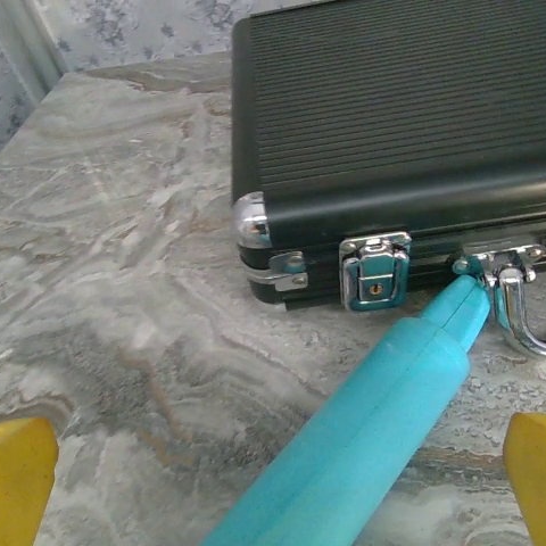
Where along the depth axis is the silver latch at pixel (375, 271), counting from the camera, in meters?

It's roughly 0.171 m from the lens.

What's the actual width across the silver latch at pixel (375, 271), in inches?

About 1.1 in, judging by the image.

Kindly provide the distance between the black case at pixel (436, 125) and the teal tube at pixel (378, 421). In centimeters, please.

It's about 12.0 cm.

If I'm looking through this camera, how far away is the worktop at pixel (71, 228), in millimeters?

I'd say 283 mm.

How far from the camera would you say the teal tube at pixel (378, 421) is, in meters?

Around 0.140 m.

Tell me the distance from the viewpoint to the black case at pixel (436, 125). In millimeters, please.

Approximately 182 mm.

